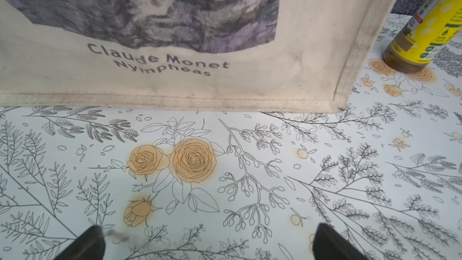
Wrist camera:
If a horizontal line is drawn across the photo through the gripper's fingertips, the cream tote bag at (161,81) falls above it.
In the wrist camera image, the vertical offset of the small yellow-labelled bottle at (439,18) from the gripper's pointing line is 0.069 meters up.
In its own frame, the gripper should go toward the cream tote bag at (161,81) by 0.038 meters left and 0.026 meters up.
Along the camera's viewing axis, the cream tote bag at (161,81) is 0.189 meters out.
